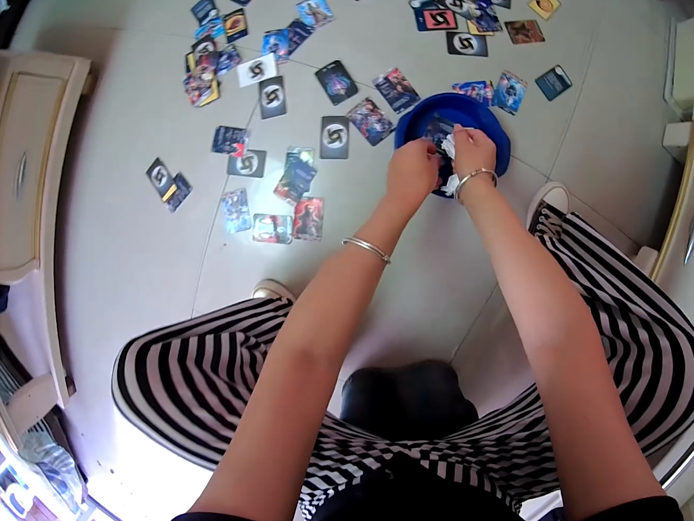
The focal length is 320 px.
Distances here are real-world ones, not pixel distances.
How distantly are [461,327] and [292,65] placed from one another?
64.6 centimetres

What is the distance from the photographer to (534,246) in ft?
0.979

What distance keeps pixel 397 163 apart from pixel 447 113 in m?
0.246

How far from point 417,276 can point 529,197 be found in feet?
0.934

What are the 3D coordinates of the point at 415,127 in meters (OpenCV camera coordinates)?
(0.117, -0.232, 0.521)

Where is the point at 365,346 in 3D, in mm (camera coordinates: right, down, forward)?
(37, 178, 653)

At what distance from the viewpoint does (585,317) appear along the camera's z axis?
0.228 metres

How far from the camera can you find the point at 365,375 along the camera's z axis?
2.130ft

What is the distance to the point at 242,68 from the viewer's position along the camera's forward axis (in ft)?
1.837

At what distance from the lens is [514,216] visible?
333mm

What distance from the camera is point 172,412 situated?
27.6 centimetres

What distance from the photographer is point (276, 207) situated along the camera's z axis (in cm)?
62.8

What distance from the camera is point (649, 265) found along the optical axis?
455 mm

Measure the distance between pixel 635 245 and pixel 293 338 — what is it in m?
0.777

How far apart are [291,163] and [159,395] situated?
0.473 metres

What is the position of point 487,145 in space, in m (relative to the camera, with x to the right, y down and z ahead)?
(0.191, -0.159, 0.394)

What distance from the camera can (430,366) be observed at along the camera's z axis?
0.644 meters

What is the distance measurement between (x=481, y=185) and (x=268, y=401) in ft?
1.103
